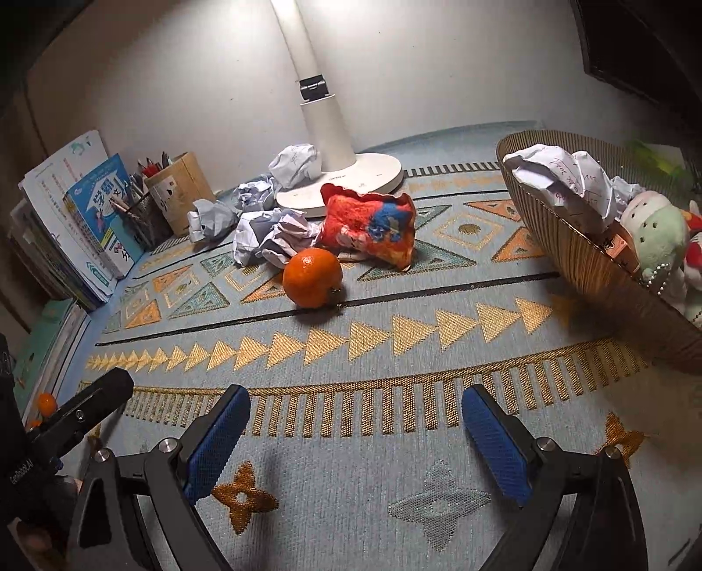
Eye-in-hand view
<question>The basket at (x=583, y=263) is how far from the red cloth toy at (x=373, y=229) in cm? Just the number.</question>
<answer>13.6</answer>
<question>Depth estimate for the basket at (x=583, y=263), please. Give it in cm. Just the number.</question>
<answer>8.3</answer>
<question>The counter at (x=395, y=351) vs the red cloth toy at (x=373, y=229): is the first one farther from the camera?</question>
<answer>No.</answer>
